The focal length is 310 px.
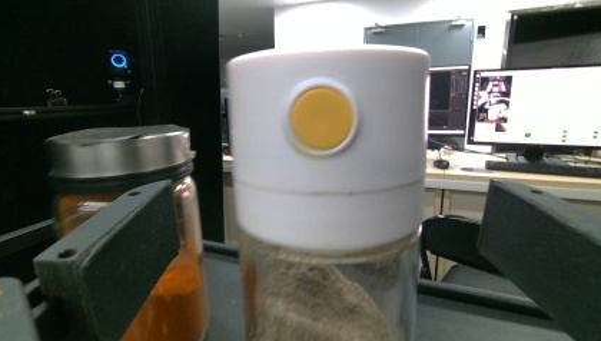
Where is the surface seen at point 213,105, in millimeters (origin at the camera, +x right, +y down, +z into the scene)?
(-416, -314, 1497)

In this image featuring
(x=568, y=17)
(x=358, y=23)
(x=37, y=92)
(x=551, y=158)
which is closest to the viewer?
(x=37, y=92)

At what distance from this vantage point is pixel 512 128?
1.44 metres

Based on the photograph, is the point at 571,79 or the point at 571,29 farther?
the point at 571,29

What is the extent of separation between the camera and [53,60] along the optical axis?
113.9 centimetres

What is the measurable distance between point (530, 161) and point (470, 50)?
1.83 meters

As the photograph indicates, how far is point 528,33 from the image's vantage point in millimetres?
2565

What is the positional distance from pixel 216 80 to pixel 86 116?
0.56m

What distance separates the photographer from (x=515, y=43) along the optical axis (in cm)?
260.8

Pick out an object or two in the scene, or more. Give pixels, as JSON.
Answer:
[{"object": "white cap", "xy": [326, 142]}]

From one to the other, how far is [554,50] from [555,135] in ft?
5.61

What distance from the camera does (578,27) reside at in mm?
2445

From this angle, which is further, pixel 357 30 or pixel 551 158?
pixel 357 30

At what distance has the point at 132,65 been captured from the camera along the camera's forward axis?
55.18 inches

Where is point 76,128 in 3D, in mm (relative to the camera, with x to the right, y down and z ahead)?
(-872, -165, 1203)

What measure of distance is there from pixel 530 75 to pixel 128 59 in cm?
179.3

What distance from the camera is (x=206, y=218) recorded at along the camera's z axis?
4.802ft

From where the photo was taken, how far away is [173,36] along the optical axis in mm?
1392
